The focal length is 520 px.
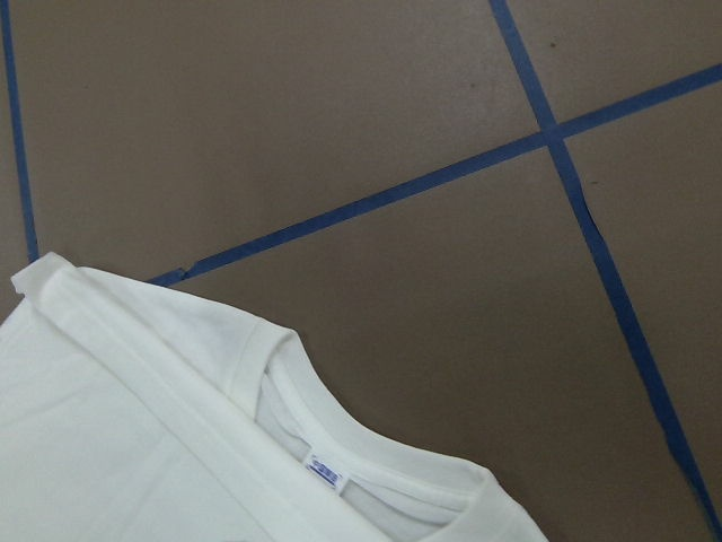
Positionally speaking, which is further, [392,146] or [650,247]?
[392,146]

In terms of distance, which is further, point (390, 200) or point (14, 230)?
point (14, 230)

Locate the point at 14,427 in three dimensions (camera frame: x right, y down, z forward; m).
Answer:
(-0.255, 0.116, 0.381)

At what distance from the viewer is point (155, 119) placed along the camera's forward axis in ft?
1.33

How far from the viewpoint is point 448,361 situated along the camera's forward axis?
312 millimetres

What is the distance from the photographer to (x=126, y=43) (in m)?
0.43

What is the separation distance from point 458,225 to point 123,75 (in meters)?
0.30

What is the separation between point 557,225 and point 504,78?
10.4 cm

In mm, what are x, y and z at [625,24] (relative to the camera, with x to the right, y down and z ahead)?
(164, -153, 324)

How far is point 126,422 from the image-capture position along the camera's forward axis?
1.169 feet

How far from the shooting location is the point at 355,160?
353 millimetres

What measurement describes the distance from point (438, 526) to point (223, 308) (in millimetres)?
191

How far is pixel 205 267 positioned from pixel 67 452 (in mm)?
162

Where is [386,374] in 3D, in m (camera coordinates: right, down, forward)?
(0.015, 0.064, 0.320)

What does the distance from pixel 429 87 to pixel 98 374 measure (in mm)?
305

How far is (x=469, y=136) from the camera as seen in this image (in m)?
0.34

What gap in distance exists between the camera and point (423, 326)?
1.049 ft

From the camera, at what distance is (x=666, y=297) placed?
289 millimetres

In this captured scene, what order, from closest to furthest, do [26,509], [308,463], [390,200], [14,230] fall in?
[308,463]
[390,200]
[26,509]
[14,230]

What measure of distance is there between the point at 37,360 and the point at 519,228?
356 mm

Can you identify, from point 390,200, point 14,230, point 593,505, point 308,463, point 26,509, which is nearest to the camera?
point 593,505

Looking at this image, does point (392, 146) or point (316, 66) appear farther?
point (316, 66)

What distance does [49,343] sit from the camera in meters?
0.39
